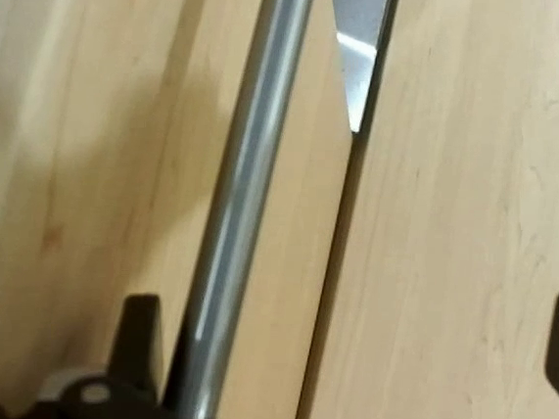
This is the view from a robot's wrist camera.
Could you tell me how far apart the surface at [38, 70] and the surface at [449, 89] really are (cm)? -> Approximately 45.9 centimeters.
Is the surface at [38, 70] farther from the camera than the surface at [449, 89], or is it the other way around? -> The surface at [449, 89].
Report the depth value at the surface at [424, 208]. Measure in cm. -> Approximately 52.5 centimeters.
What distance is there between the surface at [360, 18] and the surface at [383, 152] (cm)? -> Approximately 9.3 centimeters.
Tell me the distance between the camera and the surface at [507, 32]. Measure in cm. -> Approximately 58.8 centimeters.
